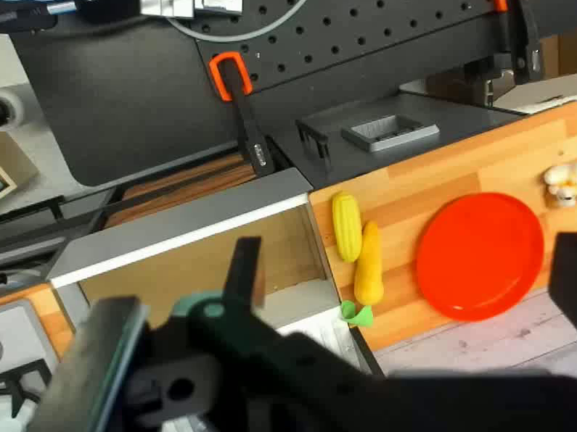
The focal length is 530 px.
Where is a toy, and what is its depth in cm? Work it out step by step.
Position in the image: (562, 177)
Edge pixels: (563, 164), (570, 206)
Span in pixels = sqrt((570 - 563)^2 + (206 - 164)^2) = 43 px
Physical span: about 5.6 cm
Depth = focal length * physical span / span in pixels = 530 * 5.6 / 43 = 69.0 cm
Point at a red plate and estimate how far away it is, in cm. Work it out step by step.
Position in the image: (479, 251)
Edge pixels: (479, 193), (479, 320)
Span in pixels = 320 - 193 = 127 px
Physical span: about 17.6 cm
Depth = focal length * physical span / span in pixels = 530 * 17.6 / 127 = 73.4 cm
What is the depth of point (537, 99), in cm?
90.6
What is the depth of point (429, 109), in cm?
97.1
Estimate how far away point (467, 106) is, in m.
0.895
